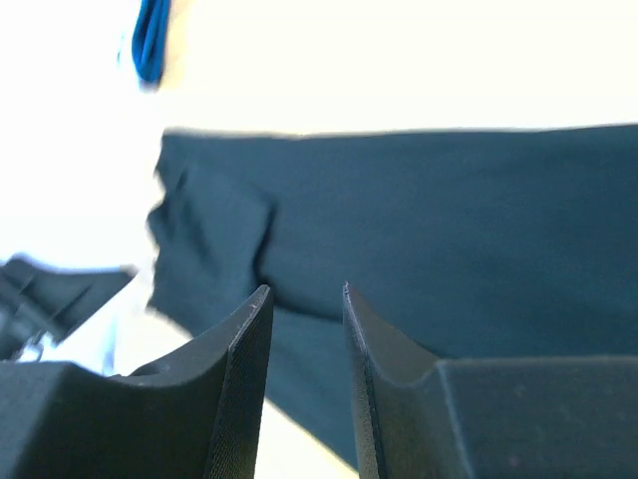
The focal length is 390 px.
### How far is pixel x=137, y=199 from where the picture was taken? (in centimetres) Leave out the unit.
61.5

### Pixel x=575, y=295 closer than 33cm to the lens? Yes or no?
yes

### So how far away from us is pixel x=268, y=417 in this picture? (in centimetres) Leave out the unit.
36.8

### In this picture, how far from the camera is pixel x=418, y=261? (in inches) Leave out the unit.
9.7

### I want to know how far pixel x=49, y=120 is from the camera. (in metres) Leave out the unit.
0.621

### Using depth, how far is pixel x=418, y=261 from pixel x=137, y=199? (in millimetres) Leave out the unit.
517

